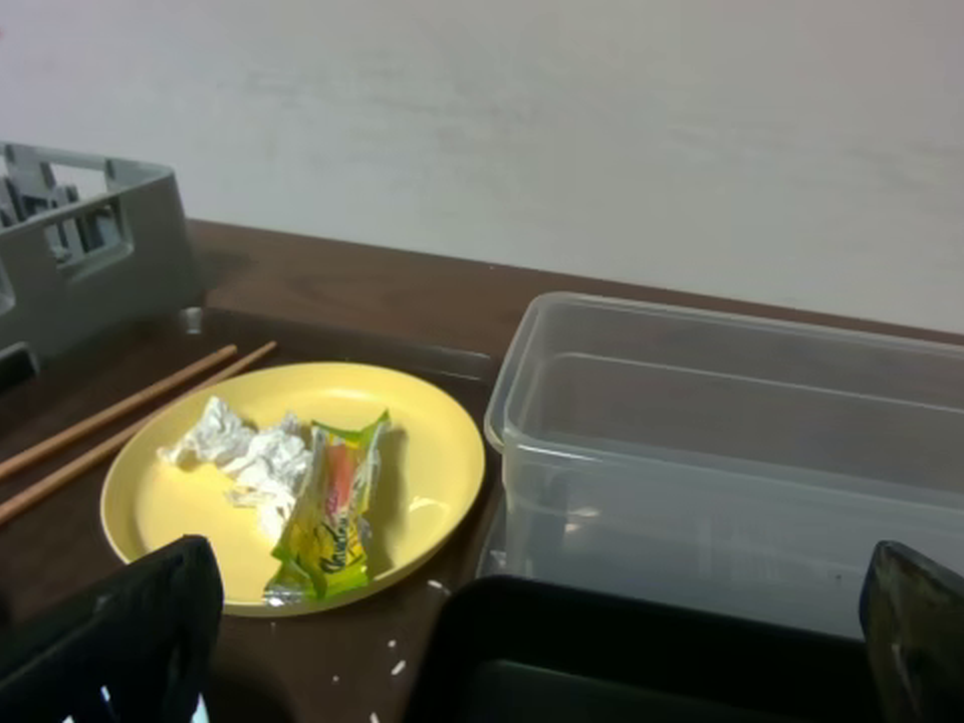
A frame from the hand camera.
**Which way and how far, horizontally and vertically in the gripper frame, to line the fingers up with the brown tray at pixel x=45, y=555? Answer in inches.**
8.8 inches to the left, 5.2 inches down

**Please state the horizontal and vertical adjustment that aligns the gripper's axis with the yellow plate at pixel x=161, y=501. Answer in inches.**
7.3 inches to the left, 5.0 inches down

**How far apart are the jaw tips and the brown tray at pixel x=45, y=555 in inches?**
12.0 inches

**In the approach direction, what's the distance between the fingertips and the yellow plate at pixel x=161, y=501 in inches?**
7.6 inches

